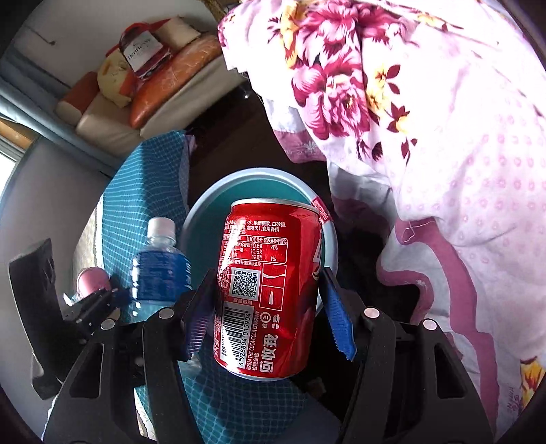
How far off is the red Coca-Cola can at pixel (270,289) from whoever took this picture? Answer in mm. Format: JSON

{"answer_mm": 94}

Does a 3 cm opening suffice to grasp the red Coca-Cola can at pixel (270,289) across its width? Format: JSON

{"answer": false}

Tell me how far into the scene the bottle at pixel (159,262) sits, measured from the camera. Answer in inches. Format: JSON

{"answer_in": 6.5}

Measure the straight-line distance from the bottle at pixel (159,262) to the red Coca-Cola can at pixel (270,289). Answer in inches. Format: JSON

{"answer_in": 4.8}

